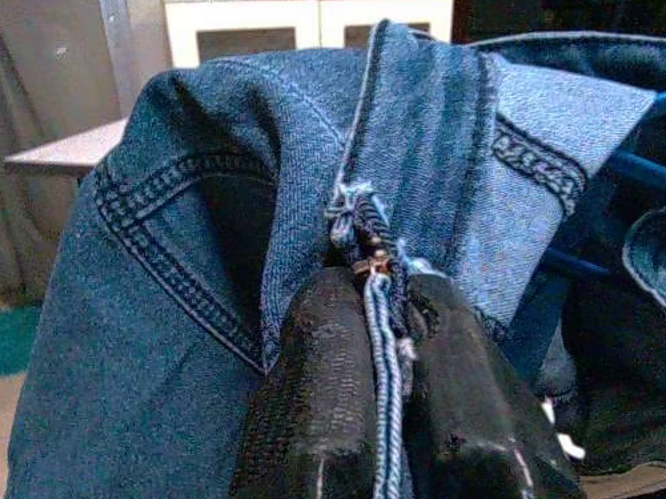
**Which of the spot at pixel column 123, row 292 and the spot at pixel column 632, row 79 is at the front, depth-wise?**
The spot at pixel column 123, row 292

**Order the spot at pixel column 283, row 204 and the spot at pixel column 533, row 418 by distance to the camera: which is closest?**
The spot at pixel column 533, row 418

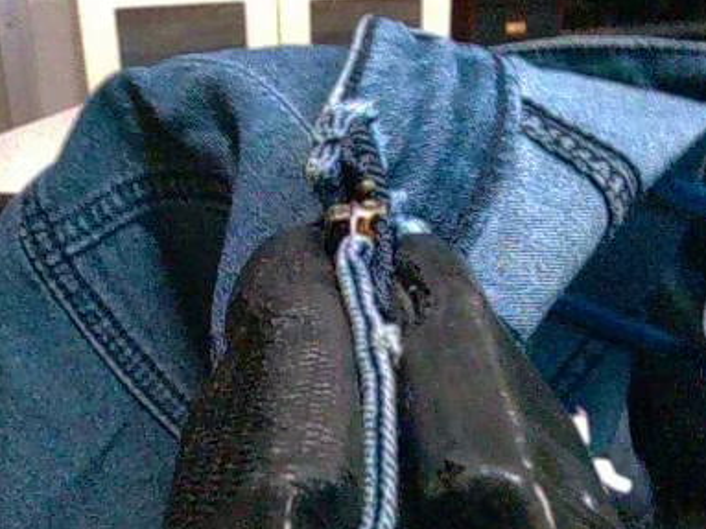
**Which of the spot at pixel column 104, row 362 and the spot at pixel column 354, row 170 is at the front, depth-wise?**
The spot at pixel column 354, row 170

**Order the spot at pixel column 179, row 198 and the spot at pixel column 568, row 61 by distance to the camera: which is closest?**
The spot at pixel column 179, row 198

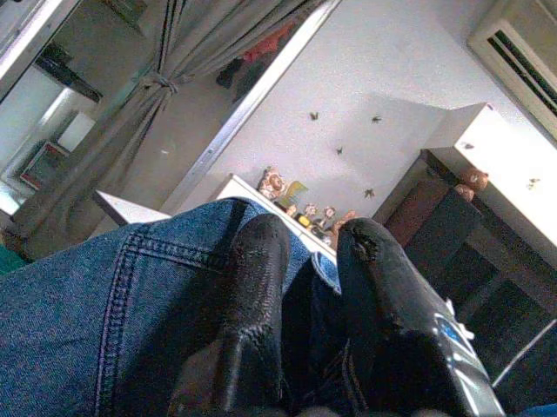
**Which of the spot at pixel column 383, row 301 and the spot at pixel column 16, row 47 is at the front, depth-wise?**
The spot at pixel column 383, row 301

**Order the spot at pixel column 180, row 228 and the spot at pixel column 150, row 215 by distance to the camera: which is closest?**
The spot at pixel column 180, row 228

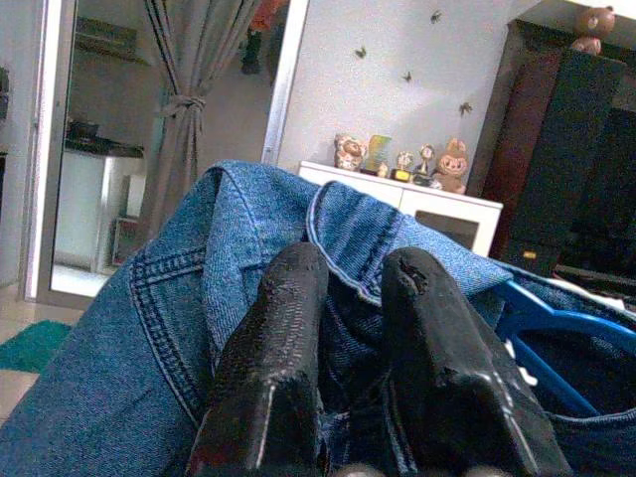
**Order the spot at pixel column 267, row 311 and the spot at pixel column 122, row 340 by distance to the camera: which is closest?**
The spot at pixel column 267, row 311

